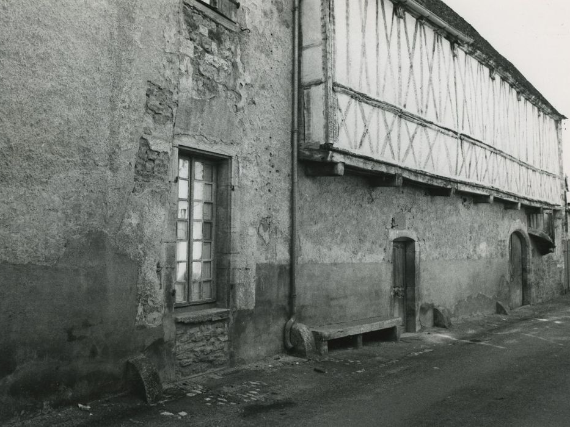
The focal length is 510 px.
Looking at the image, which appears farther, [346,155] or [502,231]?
[502,231]

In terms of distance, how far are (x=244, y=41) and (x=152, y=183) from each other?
8.40 feet

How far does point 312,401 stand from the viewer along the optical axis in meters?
5.38

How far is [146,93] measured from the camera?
5594 mm

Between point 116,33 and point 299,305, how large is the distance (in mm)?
4439

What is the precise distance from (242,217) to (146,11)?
271 centimetres

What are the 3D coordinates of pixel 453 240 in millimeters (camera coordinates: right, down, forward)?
(3930, 634, 11924)

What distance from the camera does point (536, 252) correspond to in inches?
674

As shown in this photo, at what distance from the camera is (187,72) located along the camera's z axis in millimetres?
6084

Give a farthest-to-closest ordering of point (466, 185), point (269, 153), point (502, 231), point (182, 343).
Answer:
point (502, 231)
point (466, 185)
point (269, 153)
point (182, 343)

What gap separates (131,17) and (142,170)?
162cm

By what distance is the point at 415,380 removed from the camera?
6.30 m

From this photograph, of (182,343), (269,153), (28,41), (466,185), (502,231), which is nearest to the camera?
(28,41)

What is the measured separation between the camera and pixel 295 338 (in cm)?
734

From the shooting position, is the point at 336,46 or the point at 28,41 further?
the point at 336,46

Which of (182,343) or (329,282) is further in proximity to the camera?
(329,282)

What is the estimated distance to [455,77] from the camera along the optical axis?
37.3ft

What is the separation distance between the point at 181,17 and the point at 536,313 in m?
12.2

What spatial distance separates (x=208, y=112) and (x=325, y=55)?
2.28m

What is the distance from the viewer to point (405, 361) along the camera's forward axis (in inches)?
296

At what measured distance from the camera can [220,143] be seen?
6.49 m

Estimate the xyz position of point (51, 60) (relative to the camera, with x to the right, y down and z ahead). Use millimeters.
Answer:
(-2138, -1404, 4695)

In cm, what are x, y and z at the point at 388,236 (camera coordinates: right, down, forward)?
(197, 45, 972)
